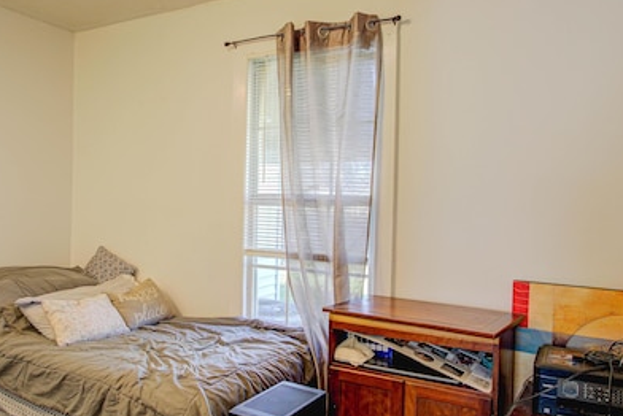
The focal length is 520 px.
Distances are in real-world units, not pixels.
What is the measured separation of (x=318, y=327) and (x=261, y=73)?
160 cm

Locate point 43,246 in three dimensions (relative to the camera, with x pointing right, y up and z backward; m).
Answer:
(-2.03, -0.29, -3.81)

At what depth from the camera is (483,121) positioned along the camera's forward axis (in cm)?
267

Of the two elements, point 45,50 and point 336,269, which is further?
point 45,50

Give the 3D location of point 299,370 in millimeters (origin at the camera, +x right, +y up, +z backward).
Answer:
(-69, -863, -2753)

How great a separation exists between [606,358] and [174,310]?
8.46 ft

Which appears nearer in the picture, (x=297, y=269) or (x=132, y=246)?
(x=297, y=269)

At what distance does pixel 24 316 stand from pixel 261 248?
4.79 ft

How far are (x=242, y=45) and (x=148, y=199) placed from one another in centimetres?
127

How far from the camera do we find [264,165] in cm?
329

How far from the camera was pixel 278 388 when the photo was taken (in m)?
2.39

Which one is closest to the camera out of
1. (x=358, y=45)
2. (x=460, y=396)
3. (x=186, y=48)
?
(x=460, y=396)

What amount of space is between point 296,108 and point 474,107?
0.96 m

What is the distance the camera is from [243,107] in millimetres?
3314

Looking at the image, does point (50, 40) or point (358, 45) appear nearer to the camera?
point (358, 45)

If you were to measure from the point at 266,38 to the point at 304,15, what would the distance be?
0.89 feet

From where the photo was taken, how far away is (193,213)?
139 inches

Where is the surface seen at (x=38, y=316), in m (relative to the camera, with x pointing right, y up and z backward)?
(-1.58, -0.63, -2.90)

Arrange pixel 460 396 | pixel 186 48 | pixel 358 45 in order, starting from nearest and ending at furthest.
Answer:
1. pixel 460 396
2. pixel 358 45
3. pixel 186 48

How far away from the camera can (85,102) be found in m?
4.01

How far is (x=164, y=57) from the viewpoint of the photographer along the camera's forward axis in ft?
12.0

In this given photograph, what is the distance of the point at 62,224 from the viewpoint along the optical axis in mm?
3970

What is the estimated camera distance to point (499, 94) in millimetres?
2637
